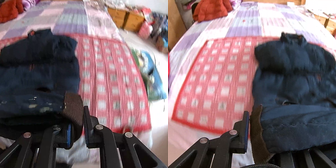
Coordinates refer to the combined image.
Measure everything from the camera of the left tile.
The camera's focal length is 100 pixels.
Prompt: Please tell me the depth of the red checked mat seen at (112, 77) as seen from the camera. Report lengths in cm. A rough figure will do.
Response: About 54 cm

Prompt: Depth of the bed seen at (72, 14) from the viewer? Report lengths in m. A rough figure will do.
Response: About 1.00 m

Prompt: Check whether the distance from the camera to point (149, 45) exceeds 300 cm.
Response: No

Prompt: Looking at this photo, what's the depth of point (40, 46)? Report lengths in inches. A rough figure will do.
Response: About 19 in

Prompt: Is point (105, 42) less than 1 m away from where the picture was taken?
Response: Yes

